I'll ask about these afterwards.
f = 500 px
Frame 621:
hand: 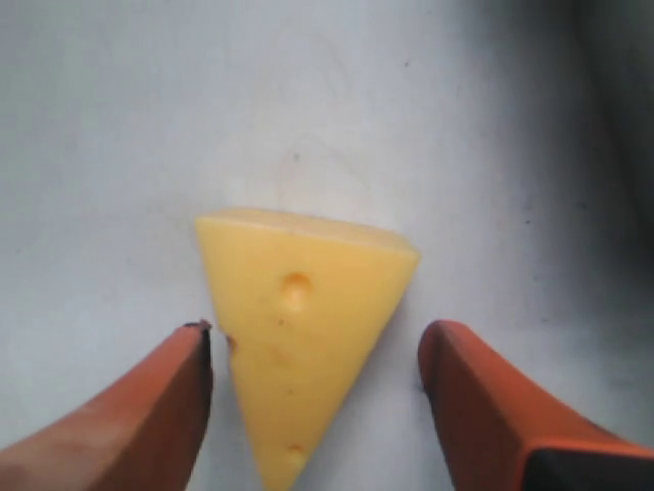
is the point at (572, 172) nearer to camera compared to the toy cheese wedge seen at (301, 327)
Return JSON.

{"result": false}

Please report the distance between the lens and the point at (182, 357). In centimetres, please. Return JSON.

{"result_cm": 9.7}

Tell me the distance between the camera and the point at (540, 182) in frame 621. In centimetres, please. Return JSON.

{"result_cm": 14.0}

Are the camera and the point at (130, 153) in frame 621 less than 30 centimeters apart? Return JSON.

{"result": true}

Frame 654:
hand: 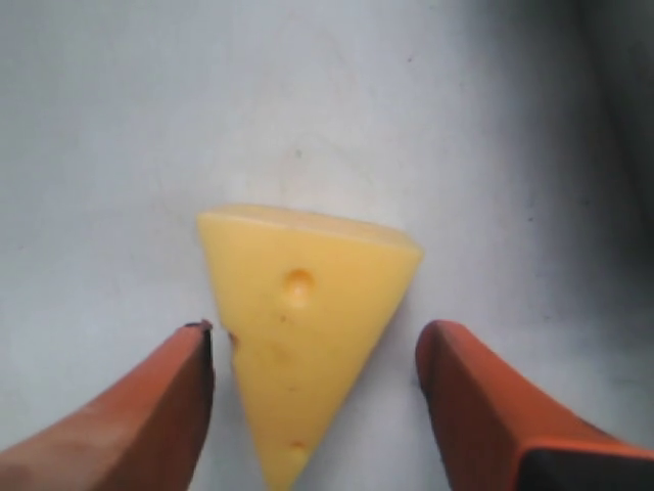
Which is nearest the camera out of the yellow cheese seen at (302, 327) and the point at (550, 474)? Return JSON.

{"result": "point at (550, 474)"}

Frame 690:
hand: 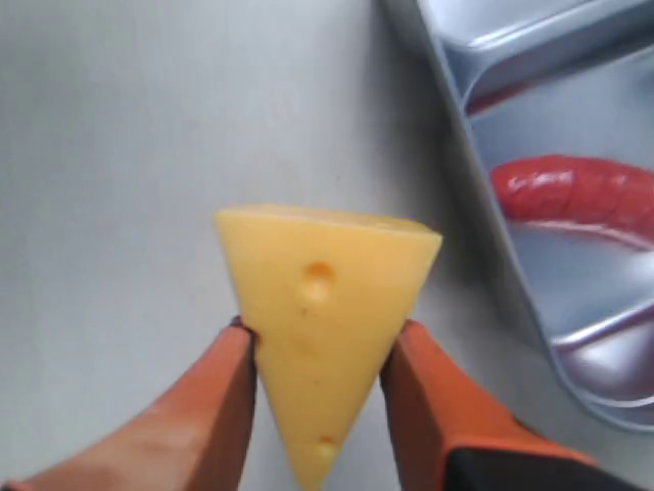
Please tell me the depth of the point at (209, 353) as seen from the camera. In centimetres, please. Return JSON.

{"result_cm": 9.7}

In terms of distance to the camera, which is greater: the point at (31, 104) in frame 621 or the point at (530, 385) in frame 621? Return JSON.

{"result": "point at (31, 104) in frame 621"}

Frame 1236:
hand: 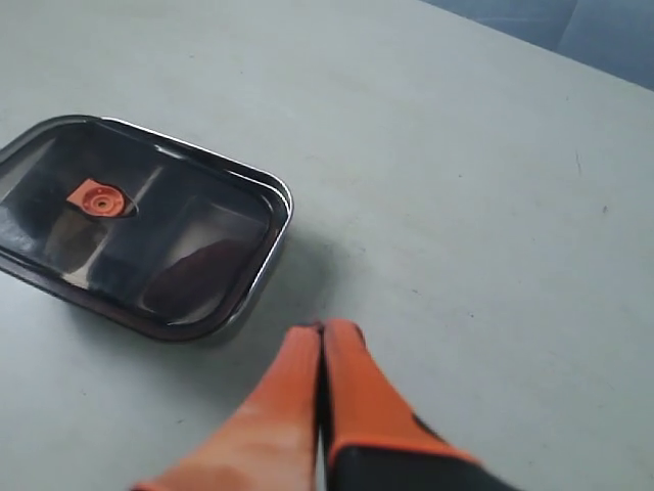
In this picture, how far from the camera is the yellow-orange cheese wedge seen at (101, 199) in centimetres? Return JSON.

{"result_cm": 39.4}

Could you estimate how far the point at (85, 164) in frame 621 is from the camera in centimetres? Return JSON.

{"result_cm": 14.0}

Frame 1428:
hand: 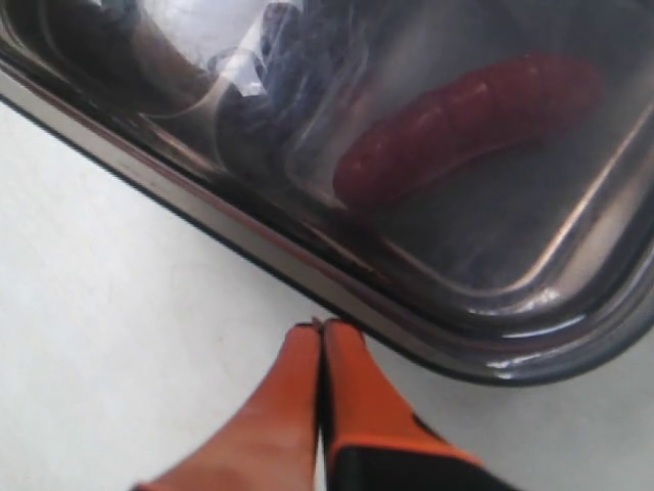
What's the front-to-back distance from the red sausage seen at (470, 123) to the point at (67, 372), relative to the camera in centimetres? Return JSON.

{"result_cm": 5.0}

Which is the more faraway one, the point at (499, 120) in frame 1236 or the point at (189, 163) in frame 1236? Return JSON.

{"result": "point at (499, 120) in frame 1236"}

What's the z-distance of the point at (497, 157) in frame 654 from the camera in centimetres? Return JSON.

{"result_cm": 13.9}

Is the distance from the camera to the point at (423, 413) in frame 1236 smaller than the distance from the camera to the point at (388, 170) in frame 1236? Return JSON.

{"result": true}

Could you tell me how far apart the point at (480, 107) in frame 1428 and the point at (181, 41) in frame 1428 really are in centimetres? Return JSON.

{"result_cm": 13.2}

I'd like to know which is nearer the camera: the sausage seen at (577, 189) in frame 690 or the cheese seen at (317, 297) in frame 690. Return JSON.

{"result": "cheese"}

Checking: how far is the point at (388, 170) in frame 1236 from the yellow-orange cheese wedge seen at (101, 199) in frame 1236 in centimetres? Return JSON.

{"result_cm": 26.3}

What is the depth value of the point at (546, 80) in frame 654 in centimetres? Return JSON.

{"result_cm": 13.5}

